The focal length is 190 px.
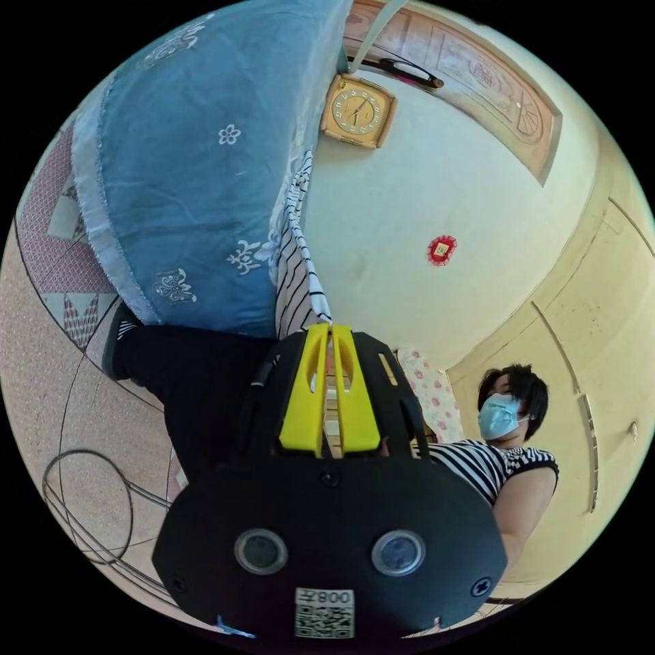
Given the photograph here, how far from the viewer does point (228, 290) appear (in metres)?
0.27

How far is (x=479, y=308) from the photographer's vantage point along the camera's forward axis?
1.76m

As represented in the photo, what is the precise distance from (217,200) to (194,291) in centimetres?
16.9

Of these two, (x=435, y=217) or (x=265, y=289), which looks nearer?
(x=265, y=289)

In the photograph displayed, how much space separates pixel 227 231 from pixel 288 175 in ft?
0.42

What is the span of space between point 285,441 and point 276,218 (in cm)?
25.5

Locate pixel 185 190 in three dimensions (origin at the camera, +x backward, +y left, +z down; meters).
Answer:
(-0.140, 0.165, -0.162)

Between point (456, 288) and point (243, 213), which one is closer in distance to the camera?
point (243, 213)

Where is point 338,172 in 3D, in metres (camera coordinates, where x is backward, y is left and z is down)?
(-0.852, -0.050, -0.900)

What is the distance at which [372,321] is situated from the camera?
6.210 feet

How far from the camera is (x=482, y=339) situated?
2.28 meters

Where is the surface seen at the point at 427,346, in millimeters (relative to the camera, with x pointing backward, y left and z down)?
(-2307, -1283, 180)

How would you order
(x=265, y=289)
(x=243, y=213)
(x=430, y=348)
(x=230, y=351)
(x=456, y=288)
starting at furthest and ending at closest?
1. (x=430, y=348)
2. (x=456, y=288)
3. (x=230, y=351)
4. (x=265, y=289)
5. (x=243, y=213)

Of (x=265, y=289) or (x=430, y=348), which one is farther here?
(x=430, y=348)

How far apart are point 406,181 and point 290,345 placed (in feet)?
4.28

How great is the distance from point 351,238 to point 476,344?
2539 mm

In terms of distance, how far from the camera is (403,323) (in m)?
1.93

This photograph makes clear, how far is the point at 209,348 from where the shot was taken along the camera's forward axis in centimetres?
33.8

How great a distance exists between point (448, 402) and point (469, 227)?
2.00 meters

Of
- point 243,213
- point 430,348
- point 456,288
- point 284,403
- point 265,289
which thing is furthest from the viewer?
point 430,348

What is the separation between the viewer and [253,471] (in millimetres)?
47

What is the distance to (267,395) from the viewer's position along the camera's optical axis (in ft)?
0.25

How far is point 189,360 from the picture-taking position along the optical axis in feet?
1.01
